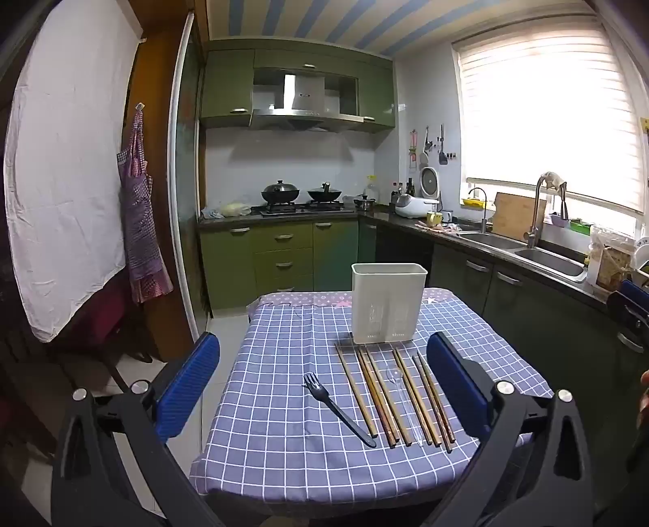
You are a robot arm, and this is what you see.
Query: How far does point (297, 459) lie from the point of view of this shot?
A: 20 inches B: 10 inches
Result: B
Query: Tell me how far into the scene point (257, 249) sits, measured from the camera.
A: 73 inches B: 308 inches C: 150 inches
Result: A
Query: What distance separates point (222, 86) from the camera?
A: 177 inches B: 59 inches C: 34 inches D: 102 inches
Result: B
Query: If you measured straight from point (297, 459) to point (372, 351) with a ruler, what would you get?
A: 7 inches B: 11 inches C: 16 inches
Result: B
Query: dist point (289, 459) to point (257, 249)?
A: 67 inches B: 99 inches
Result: A
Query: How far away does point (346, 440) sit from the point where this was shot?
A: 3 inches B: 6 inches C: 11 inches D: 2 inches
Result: C
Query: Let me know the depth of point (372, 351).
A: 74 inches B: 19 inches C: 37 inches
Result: B
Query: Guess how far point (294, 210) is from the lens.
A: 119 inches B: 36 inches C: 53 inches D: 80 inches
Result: D
